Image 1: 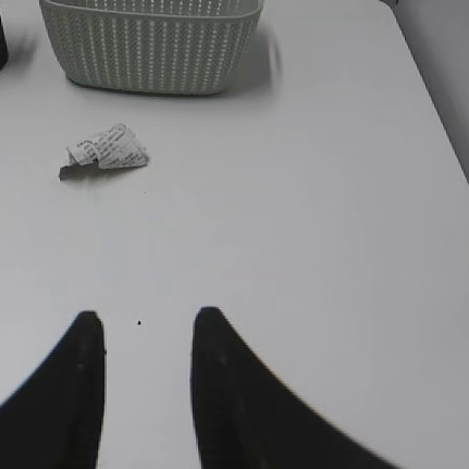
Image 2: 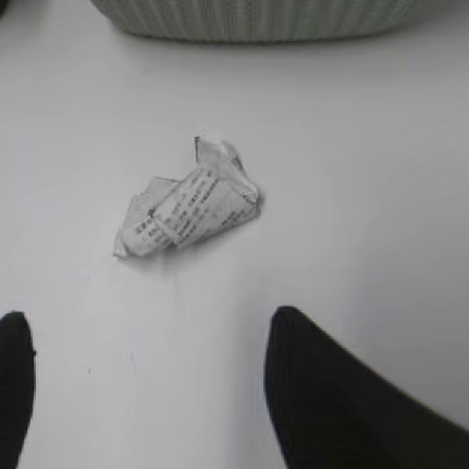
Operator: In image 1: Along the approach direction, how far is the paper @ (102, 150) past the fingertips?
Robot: 12.8 in
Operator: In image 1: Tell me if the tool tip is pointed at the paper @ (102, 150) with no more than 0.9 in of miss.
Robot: no
